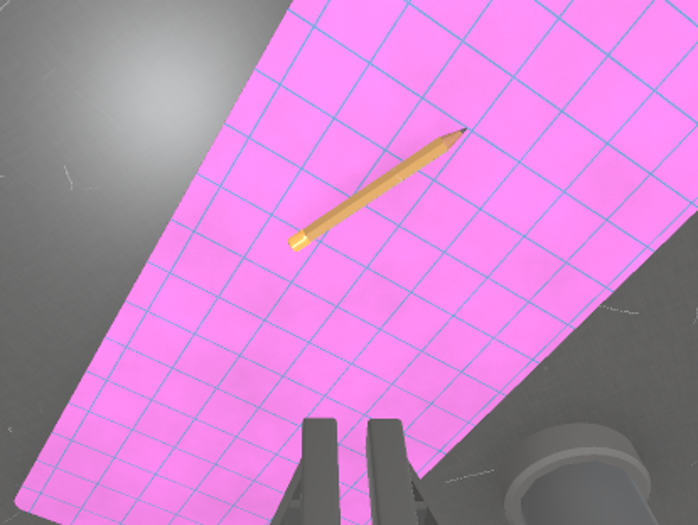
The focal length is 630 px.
Operator: Check whether point column 521, row 438 lies at a greater depth than point column 103, row 162.
Robot: yes
Operator: ok so point column 174, row 86 and point column 71, row 481, which one is further away from the camera in this shot
Robot: point column 71, row 481
Operator: I'd like the distance from the camera to point column 108, row 122.
Robot: 0.290 meters
Operator: Checking: how far is the pencil at column 375, row 189 from point column 521, row 438?
Robot: 0.200 meters
